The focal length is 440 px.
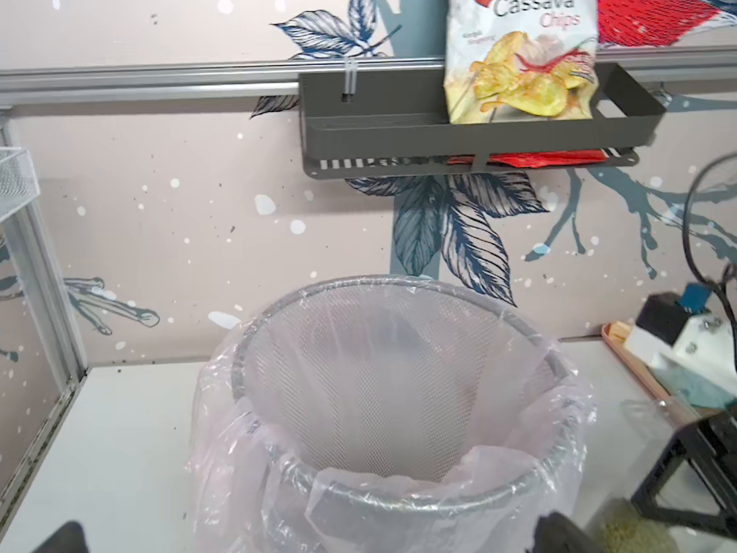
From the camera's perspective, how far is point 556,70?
0.54 m

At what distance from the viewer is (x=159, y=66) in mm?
553

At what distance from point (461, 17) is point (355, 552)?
0.54 m

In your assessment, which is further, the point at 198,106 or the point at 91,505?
the point at 198,106

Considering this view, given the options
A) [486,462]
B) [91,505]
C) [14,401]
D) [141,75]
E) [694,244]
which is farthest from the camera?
[694,244]

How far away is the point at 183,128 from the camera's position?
597 millimetres

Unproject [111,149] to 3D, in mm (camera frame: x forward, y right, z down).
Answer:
(587, -364, -168)

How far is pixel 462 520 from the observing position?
0.744 feet

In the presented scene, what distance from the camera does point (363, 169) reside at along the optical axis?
0.53 m

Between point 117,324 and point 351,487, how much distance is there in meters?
0.63

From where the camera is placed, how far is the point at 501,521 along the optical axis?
236 mm

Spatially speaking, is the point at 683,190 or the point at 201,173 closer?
the point at 201,173

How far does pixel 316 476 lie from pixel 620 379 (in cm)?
66.8

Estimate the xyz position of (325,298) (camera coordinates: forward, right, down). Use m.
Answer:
(0.413, -0.043, 0.019)

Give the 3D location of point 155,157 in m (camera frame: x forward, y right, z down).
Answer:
(0.606, -0.307, -0.159)

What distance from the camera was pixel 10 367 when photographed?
0.57m

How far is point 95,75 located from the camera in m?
0.52

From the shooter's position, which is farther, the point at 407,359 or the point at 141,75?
the point at 141,75

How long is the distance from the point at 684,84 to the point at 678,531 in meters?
0.59

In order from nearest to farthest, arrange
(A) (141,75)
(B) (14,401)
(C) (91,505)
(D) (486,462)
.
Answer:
1. (D) (486,462)
2. (C) (91,505)
3. (A) (141,75)
4. (B) (14,401)

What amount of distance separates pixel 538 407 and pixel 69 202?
0.65 metres

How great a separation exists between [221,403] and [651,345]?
1.019 ft

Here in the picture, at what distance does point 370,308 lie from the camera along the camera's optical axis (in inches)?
16.99
